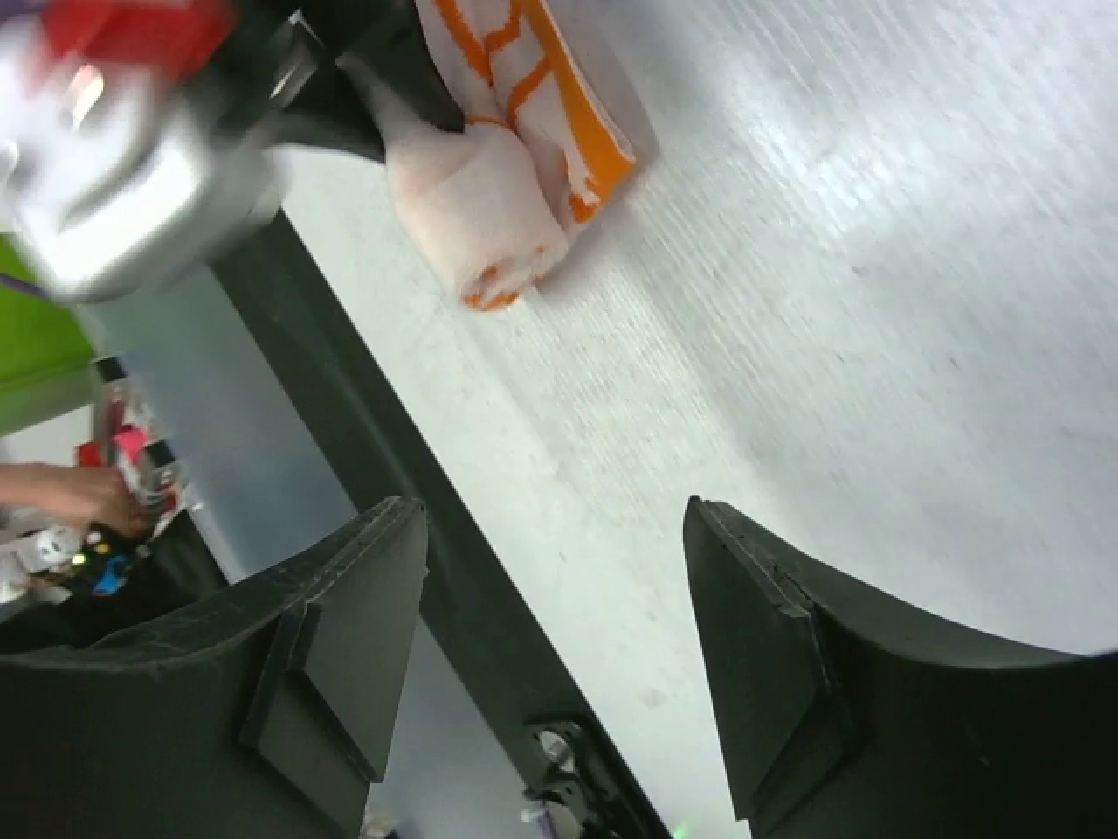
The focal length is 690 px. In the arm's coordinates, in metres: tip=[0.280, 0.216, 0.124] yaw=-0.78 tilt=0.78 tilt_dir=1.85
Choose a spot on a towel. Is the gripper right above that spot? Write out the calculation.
Towel: pixel (495, 200)
Where the gripper would land: (786, 337)
Offset right in the picture: about -0.103 m
Offset up in the picture: about 0.034 m
Picture right, in the arm's axes = (cos(yaw), sin(yaw)) = (cos(-0.78), sin(-0.78)) = (0.711, -0.703)
Picture up, in the arm's axes = (-sin(yaw), cos(yaw)) = (0.703, 0.711)
Move = offset right * picture right + offset up * picture up = -0.103 * (0.711, -0.703) + 0.034 * (0.703, 0.711) = (-0.049, 0.097) m
New position = tip + move = (0.280, 0.216) + (-0.049, 0.097) = (0.231, 0.313) m
Length of the move = sqrt((-0.049)^2 + 0.097^2) = 0.109 m
Lined up (within 0.02 m)? 0.109 >= 0.02, so no
